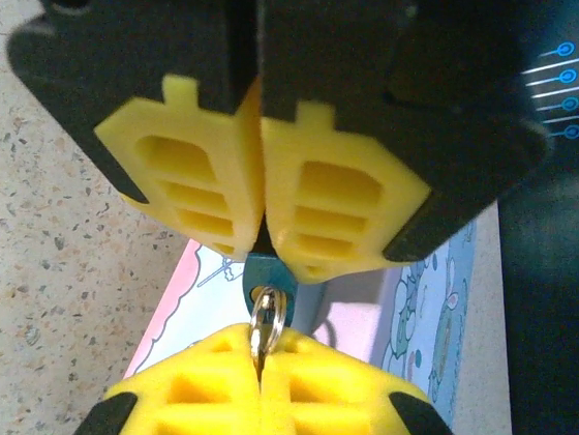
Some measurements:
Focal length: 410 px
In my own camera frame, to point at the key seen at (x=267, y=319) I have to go up.
